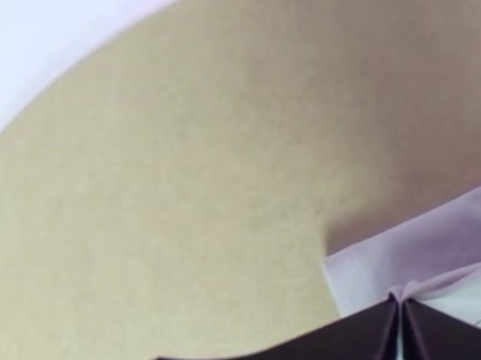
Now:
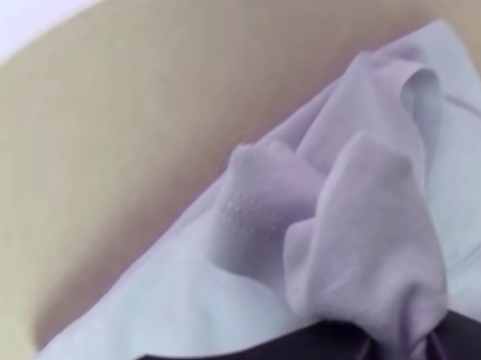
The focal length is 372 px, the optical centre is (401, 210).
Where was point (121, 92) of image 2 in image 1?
out of view
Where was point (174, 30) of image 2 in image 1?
out of view
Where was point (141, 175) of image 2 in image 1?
out of view
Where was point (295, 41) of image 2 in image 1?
out of view
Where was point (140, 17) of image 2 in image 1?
out of view
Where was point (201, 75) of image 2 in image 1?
out of view
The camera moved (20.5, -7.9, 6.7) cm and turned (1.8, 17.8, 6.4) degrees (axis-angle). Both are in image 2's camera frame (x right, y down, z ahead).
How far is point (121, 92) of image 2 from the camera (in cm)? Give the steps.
In image 1: out of view, so can't triangulate
Depth ≈ 16.1 cm
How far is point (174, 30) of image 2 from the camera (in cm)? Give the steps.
In image 1: out of view, so can't triangulate
Depth ≈ 17.9 cm
